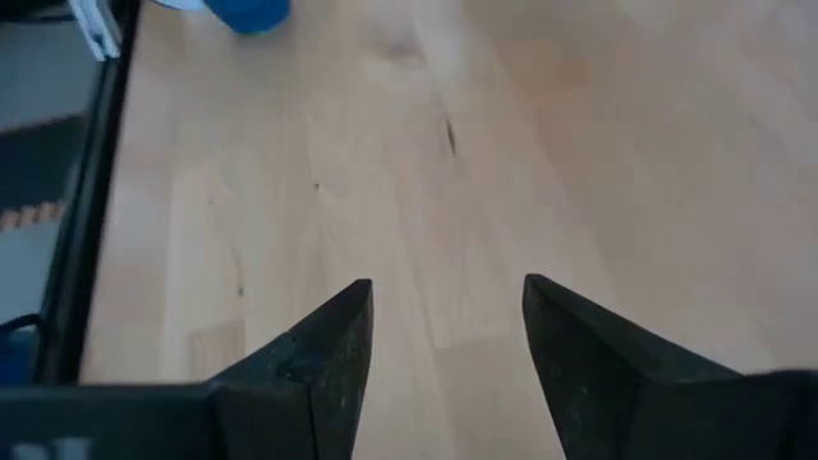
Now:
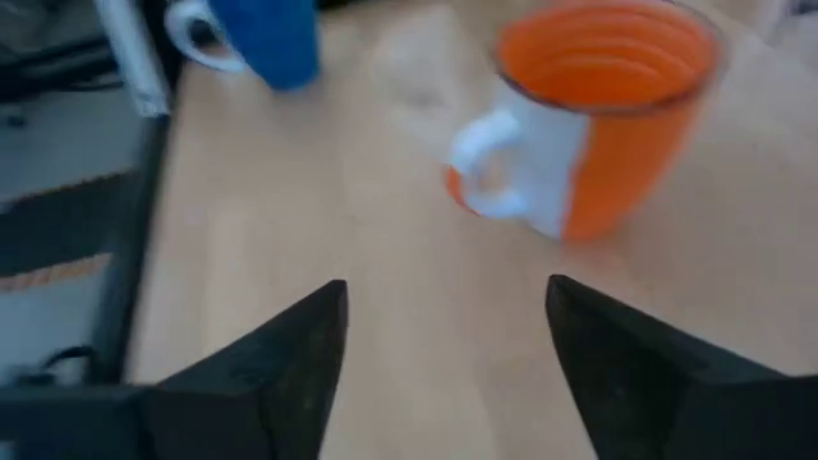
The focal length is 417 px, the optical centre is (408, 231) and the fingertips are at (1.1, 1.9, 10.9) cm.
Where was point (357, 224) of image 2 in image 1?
[321, 191]
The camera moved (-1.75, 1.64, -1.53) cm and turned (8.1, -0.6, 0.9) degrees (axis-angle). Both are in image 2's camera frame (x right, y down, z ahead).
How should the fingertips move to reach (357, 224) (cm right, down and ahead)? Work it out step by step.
Match in image 1: (321, 191)
Lens distortion: small
With the camera's turn undone = (321, 191) rotated by (-8.1, 0.6, -0.9) degrees = (326, 251)
Disparity in x = 326 − 357 = -31 px
Pixels from centre = 326 − 408 = -82 px
Depth = (focal length × move right − pixels from centre × move ahead) ÷ disparity = (417 × (-1.75) − (-82) × (-1.53)) ÷ (-31) = (-729.75 − 125.46) ÷ (-31) = -855.21 ÷ (-31) = 27.6 cm
Right of the camera = (x − centre x) × depth ÷ focal length = (357 − 408) × 27.6 ÷ 417 = -3.4 cm
Down from the camera = (y − centre y) × depth ÷ focal length = (224 − 231) × 27.6 ÷ 417 = -0.5 cm
From the fingertips = (right, down, depth) − fingertips = (-3.4, -0.5, 27.6) − (1.1, 1.9, 10.9) = (-4.5, -2.4, 16.7) cm
Between the fingers? no
